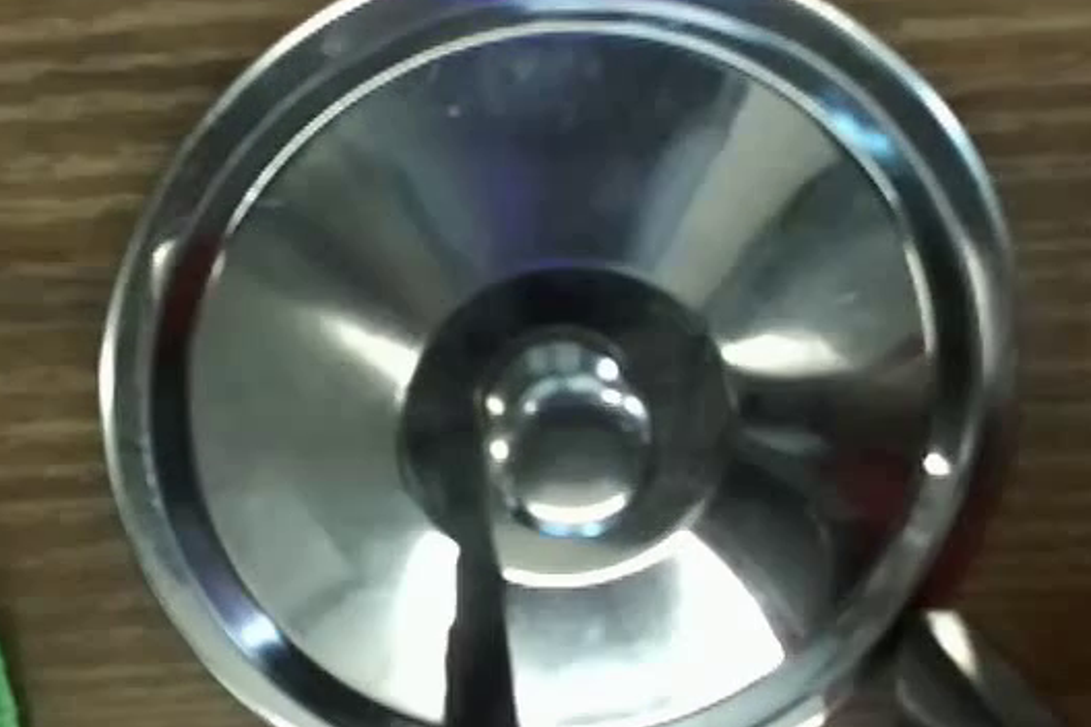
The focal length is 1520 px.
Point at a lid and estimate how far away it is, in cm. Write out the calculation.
Pixel: (579, 209)
Endpoints: (129, 254), (988, 473)
Apparent size = √((988 - 129)² + (473 - 254)²) = 886 px
Actual size ≈ 9.6 cm
Distance = focal length × actual size / apparent size = 1520 × 9.6 / 886 = 16.5 cm
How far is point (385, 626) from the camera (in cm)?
17.3
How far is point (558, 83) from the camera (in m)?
0.150
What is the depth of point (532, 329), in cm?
16.0
